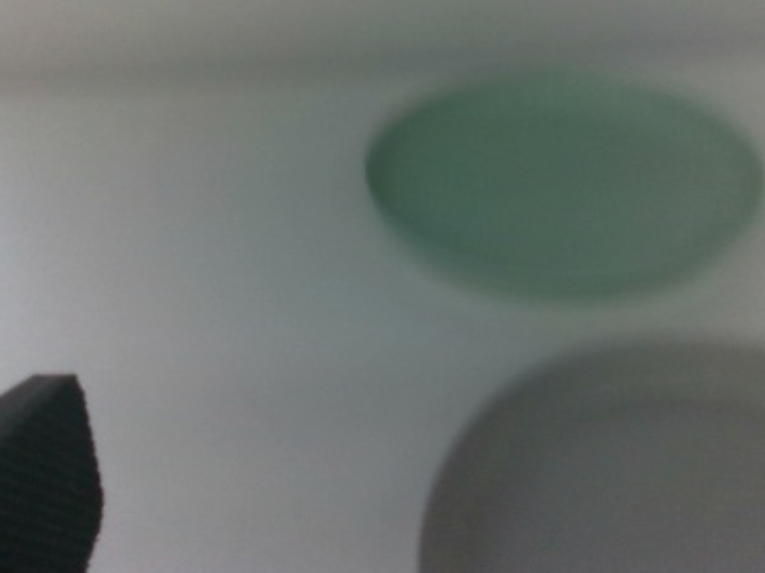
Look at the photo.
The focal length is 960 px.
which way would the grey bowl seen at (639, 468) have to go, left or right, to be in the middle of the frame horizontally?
left
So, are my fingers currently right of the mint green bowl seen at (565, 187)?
no
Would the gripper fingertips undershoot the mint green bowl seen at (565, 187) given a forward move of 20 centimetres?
yes
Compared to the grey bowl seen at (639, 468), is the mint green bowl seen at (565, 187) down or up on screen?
up
